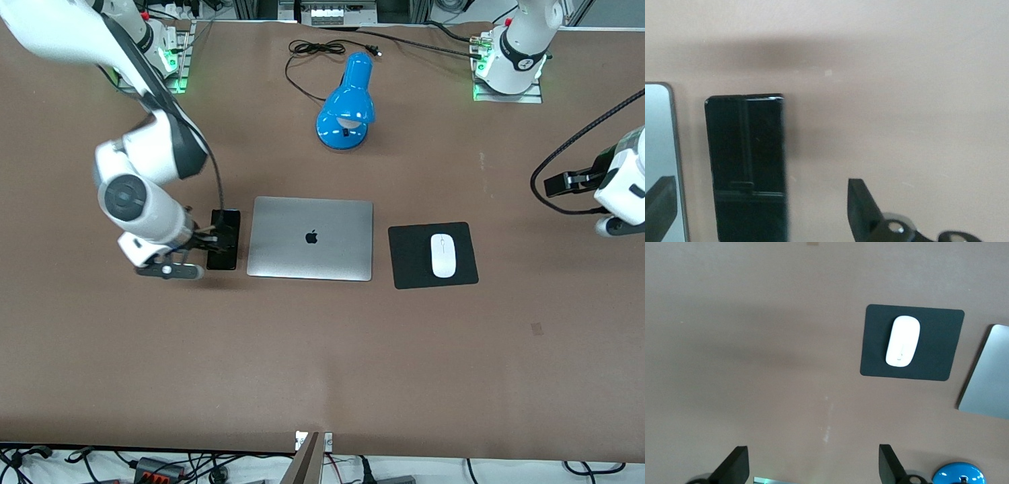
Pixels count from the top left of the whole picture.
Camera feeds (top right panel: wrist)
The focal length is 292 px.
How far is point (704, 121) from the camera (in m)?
0.277
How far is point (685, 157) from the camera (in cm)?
28.6
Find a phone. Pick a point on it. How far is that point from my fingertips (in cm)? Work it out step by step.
Where the fingertips would meet: at (765, 185), depth ≈ 16.4 cm
Phone: at (748, 168), depth ≈ 27.6 cm
Forward = object depth - fingertip depth = 27.6 - 16.4 = 11.2 cm
Right of the fingertips ≈ -2.3 cm
Down from the fingertips ≈ 2.5 cm
Straight-line distance = sqrt(forward^2 + right^2 + down^2) = sqrt(11.2^2 + (-2.3)^2 + 2.5^2) = 11.7 cm
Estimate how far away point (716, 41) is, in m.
0.260
